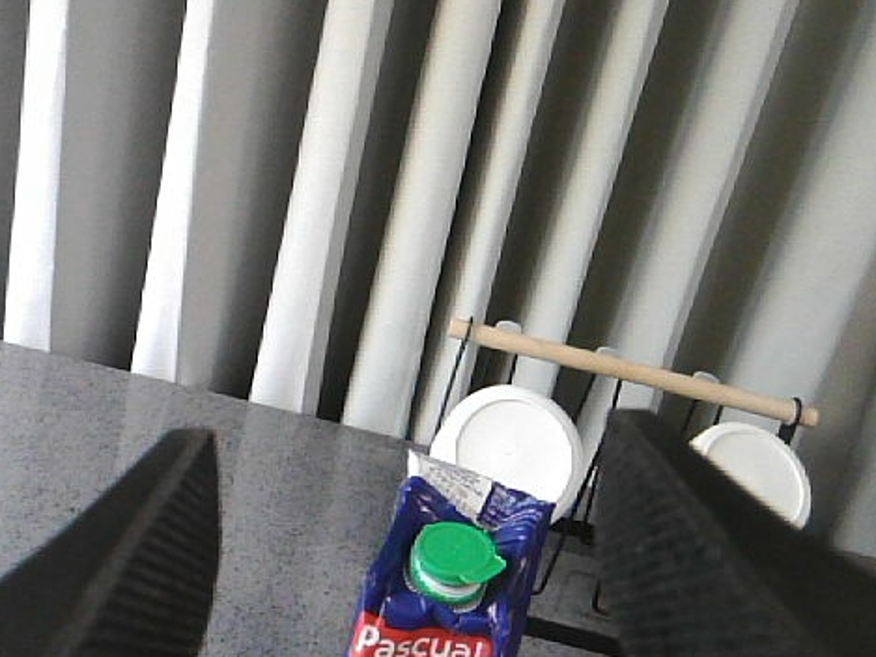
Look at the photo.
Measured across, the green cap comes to 32 millimeters.
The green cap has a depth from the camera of 344 millimeters.
